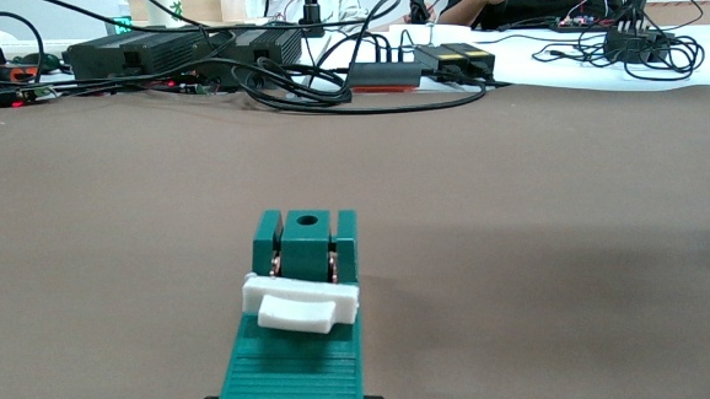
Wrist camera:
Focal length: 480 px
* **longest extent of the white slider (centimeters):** 3.7
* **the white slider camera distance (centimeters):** 15.4
